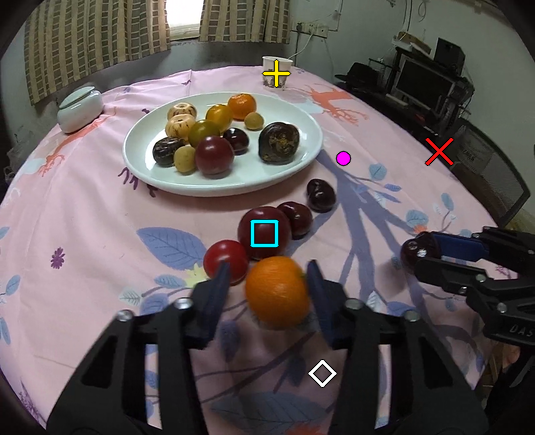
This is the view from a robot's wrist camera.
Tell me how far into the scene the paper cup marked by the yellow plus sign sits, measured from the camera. 39.3 cm
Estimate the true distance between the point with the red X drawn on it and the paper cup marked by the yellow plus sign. 73.0 cm
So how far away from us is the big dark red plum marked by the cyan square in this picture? 13.6 cm
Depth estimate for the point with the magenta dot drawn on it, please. 25.8 cm
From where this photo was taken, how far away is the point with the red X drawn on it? 60.8 cm
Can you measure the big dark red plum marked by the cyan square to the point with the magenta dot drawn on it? 18.1 cm
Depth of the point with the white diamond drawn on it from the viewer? 9.9 cm
